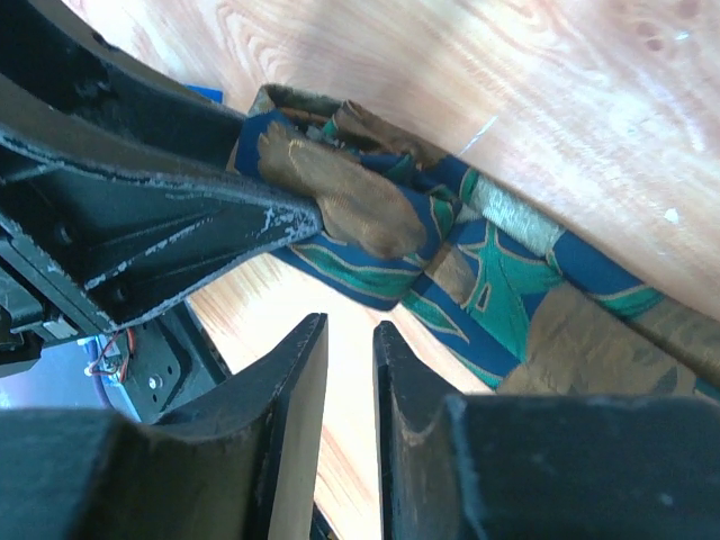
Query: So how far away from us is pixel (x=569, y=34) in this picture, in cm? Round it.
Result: About 15 centimetres
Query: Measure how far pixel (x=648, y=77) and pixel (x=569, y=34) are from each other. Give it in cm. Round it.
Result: About 3 centimetres
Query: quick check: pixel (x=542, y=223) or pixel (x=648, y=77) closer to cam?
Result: Pixel (x=648, y=77)
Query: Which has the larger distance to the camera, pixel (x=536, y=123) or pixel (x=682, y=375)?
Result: Pixel (x=536, y=123)
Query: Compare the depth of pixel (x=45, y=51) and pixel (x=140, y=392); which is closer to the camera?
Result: Pixel (x=45, y=51)
